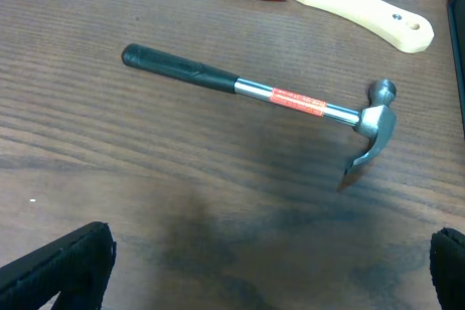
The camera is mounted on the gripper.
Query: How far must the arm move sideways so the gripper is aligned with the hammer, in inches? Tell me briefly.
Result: From here, 2.3 in right.
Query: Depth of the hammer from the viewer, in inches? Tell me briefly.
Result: Looks like 7.7 in.
